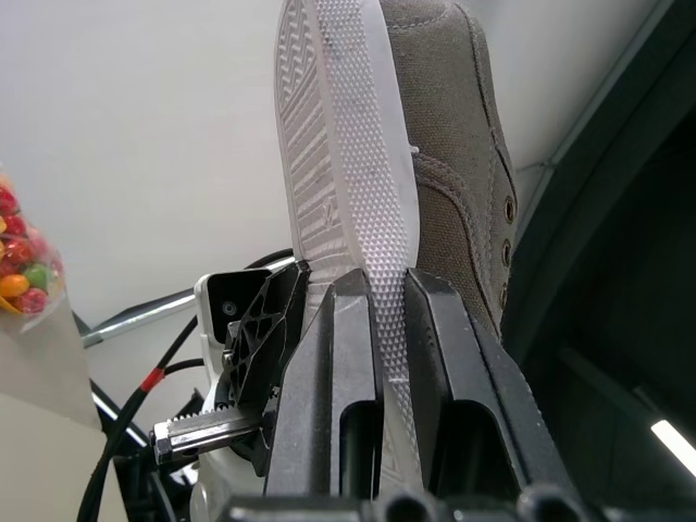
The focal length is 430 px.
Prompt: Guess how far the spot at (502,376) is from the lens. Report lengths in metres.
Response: 0.066 m.

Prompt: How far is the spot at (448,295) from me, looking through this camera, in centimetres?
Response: 8.1 cm.

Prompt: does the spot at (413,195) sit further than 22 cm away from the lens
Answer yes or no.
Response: No.

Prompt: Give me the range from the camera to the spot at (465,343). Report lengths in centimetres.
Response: 7.1 cm.

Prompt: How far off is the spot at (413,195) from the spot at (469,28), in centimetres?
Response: 6.7 cm.

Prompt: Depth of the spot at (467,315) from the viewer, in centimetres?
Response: 7.6 cm.

